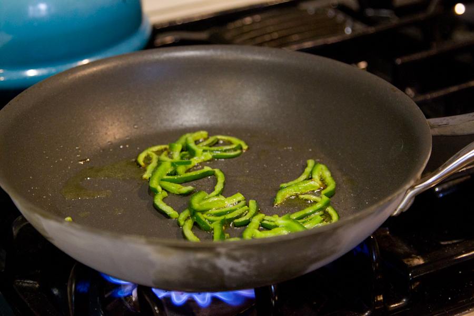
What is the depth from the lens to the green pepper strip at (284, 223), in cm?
82.7
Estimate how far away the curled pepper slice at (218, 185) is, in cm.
87.7
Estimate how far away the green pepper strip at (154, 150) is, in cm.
91.2
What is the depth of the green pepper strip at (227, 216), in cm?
84.3
